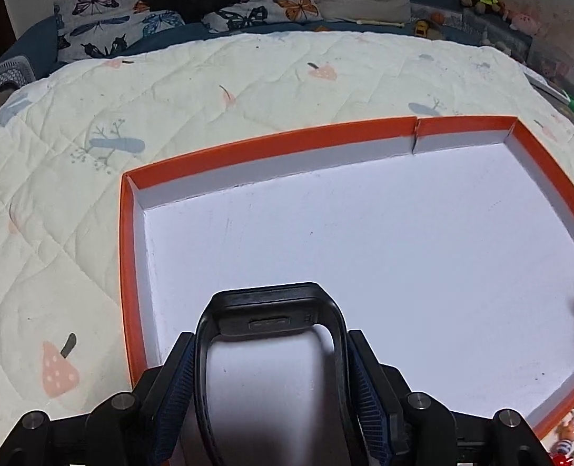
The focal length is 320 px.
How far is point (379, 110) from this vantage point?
0.28 metres

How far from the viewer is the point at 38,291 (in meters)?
0.16

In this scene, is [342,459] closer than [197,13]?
Yes

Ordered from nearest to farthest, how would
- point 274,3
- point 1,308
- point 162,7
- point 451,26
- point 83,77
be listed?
1. point 1,308
2. point 83,77
3. point 162,7
4. point 274,3
5. point 451,26

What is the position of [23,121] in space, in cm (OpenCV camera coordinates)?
(-26.1, -11.9, 23.2)

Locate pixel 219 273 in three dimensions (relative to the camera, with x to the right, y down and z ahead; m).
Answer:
(-0.037, 0.023, 0.178)

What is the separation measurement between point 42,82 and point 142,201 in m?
0.26

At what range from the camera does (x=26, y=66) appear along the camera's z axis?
0.85m

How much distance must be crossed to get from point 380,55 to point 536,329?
13.58 inches

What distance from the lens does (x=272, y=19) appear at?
1449 millimetres

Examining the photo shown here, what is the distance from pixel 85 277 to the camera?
0.17 m

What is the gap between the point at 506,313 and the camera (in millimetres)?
168

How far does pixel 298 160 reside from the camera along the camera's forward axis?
216 millimetres

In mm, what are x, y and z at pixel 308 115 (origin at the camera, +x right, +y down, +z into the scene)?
(19, -99, 262)

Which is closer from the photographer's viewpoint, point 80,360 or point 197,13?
point 80,360

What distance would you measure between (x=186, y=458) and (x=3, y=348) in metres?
0.13

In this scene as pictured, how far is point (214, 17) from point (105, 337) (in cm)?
171.9

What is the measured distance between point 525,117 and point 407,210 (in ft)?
0.97

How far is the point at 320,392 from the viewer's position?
0.470 feet

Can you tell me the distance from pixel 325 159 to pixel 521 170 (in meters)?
0.20

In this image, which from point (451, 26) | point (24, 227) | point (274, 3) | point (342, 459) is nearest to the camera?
point (342, 459)

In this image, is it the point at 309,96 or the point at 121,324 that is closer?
the point at 121,324

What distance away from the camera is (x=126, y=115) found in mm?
251
